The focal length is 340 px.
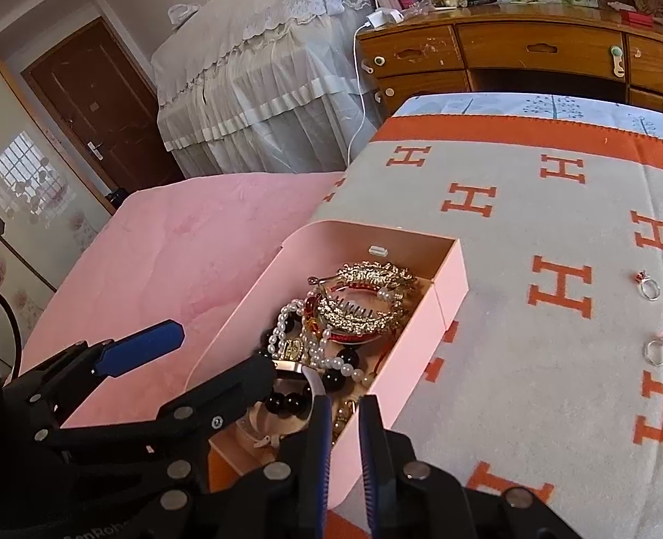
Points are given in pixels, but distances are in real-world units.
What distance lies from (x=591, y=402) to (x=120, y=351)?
265mm

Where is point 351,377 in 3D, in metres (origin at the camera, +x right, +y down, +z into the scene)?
(0.013, 0.070, 0.210)

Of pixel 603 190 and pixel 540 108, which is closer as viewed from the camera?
pixel 603 190

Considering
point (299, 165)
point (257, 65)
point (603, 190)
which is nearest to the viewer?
point (603, 190)

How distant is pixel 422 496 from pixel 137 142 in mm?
3369

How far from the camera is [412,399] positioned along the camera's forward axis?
0.606ft

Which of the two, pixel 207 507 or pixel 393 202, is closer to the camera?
pixel 207 507

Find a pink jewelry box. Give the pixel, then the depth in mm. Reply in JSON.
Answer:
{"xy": [419, 317], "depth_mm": 171}

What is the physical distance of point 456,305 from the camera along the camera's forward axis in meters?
0.21

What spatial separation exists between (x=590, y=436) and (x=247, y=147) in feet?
5.46

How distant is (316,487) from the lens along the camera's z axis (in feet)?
0.23

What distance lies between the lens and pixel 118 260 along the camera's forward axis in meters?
1.02

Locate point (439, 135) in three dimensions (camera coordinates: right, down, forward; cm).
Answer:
(13.1, -17.0, 38.0)

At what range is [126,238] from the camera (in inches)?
44.46

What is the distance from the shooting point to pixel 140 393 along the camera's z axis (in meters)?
0.49

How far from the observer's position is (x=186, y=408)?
0.10 metres

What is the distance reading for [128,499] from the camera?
0.06 metres

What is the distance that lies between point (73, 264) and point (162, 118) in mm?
1204
